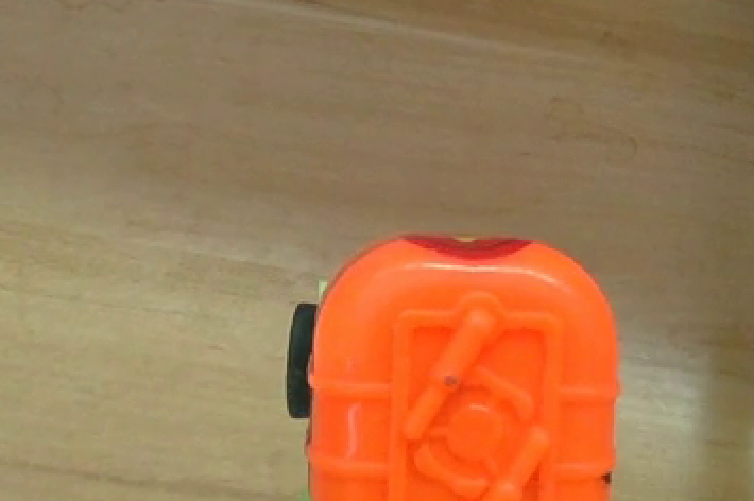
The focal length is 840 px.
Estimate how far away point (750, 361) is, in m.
0.167
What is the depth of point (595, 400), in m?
0.065
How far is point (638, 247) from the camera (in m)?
0.178
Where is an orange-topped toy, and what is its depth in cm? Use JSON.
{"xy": [464, 353], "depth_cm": 6.3}
